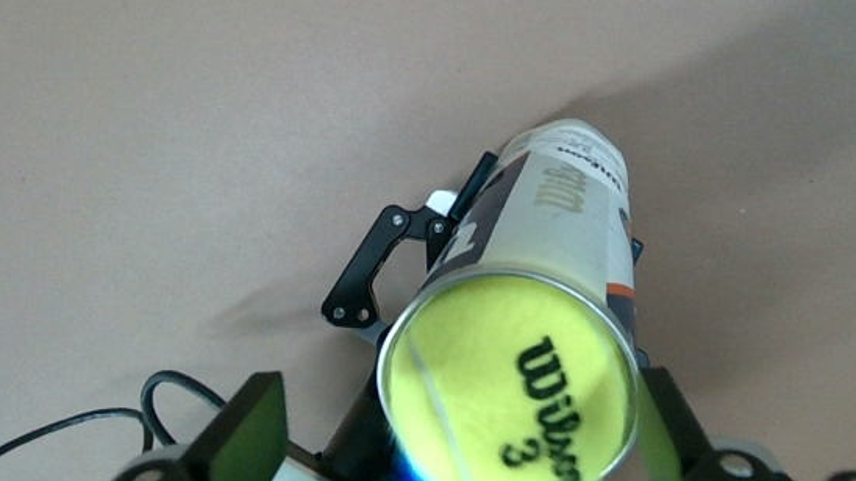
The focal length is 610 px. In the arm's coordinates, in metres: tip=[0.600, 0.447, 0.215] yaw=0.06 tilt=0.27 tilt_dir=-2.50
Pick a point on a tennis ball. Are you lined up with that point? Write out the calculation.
Tennis ball: pixel (506, 383)
Where the gripper would land: (462, 380)
Gap right in the image ≈ 0.013 m
Gap up in the image ≈ 0.002 m
Image right, in the arm's axes = (cos(yaw), sin(yaw)) = (cos(0.06), sin(0.06)) = (0.998, 0.060)
Image up, in the arm's axes = (-sin(yaw), cos(yaw)) = (-0.060, 0.998)
Move = gap right × image right + gap up × image up = 0.013 × (0.998, 0.060) + 0.002 × (-0.060, 0.998) = (0.013, 0.003) m
New position = tip + move = (0.600, 0.447) + (0.013, 0.003) = (0.613, 0.450) m
Distance to move = √(0.013² + 0.003²) = 0.013 m
Lined up (within 0.02 m)? 0.013 < 0.02, so yes
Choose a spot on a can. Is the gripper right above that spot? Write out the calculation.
Can: pixel (549, 219)
Where the gripper would land: (462, 380)
Gap right in the image ≈ 0.018 m
Gap up in the image ≈ 0.032 m
Image right, in the arm's axes = (cos(yaw), sin(yaw)) = (cos(0.06), sin(0.06)) = (0.998, 0.060)
Image up, in the arm's axes = (-sin(yaw), cos(yaw)) = (-0.060, 0.998)
Move = gap right × image right + gap up × image up = 0.018 × (0.998, 0.060) + 0.032 × (-0.060, 0.998) = (0.016, 0.033) m
New position = tip + move = (0.600, 0.447) + (0.016, 0.033) = (0.616, 0.480) m
Distance to move = √(0.016² + 0.033²) = 0.037 m
Lined up (within 0.02 m)? 0.037 ≥ 0.02, so no
